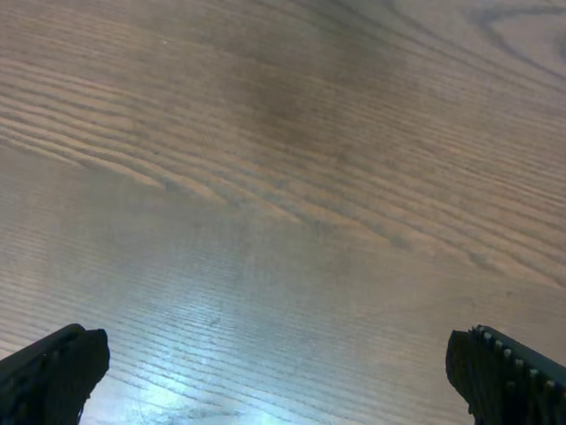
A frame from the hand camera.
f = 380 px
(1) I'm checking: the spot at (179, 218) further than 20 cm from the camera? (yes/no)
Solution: Yes.
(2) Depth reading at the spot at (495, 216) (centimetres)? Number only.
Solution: 38.0
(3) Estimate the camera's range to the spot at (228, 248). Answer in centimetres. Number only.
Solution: 35.7
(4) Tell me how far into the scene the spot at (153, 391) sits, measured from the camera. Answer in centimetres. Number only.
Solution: 34.4
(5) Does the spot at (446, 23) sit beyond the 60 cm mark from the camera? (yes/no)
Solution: No.
